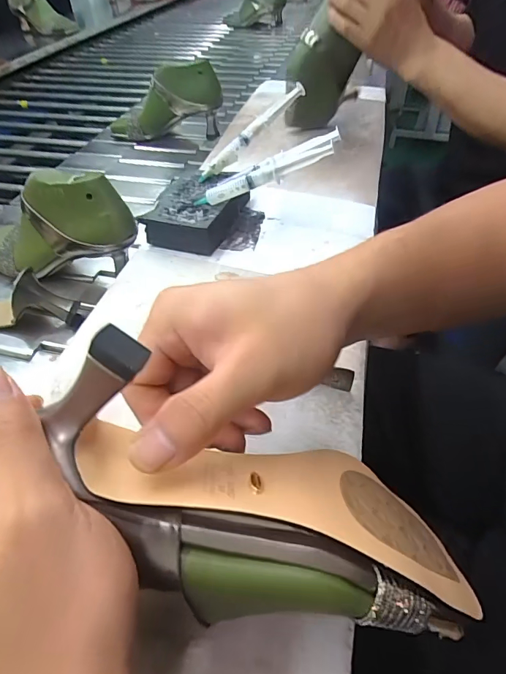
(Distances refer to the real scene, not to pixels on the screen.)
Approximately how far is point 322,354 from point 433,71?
1.822 ft

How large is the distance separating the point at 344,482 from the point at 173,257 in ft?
1.028

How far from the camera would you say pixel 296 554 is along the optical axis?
0.170 m

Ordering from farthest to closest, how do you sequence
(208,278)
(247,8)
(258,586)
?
(247,8)
(208,278)
(258,586)

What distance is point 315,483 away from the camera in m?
0.200

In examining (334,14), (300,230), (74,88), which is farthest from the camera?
(74,88)

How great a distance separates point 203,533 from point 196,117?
0.809 m

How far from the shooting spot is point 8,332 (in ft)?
1.503

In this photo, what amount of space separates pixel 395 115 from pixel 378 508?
2807mm

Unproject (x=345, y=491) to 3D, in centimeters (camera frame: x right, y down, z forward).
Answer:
(4.5, 7.6, 20.8)

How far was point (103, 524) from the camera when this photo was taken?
0.148m

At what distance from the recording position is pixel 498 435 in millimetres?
489

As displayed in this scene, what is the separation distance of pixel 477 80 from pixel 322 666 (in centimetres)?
67.1

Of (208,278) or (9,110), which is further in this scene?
(9,110)

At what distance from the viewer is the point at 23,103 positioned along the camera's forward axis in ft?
3.402

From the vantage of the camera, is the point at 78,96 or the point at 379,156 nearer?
the point at 379,156

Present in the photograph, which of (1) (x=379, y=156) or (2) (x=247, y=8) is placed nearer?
(1) (x=379, y=156)

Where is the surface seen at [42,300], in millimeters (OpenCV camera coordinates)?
(-219, -38, 443)

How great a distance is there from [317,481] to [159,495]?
0.252 ft

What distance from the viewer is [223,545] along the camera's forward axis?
17.1 centimetres

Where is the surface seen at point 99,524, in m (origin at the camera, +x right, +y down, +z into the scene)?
(-0.053, 0.065, 0.146)

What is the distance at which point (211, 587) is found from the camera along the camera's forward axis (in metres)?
0.169

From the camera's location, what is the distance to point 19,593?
4.82 inches
